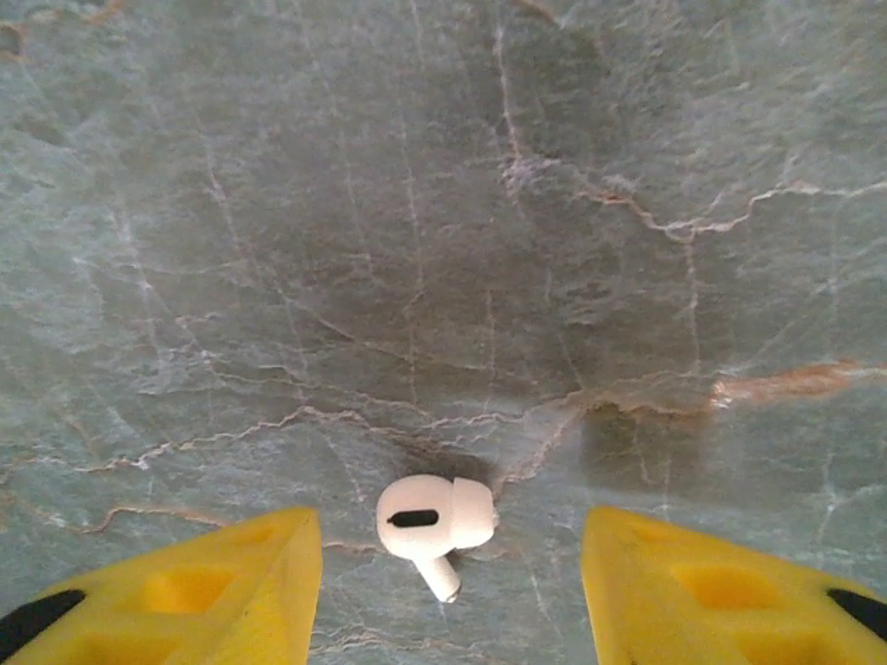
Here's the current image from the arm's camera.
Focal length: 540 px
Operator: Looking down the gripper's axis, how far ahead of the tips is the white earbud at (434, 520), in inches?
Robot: 0.2
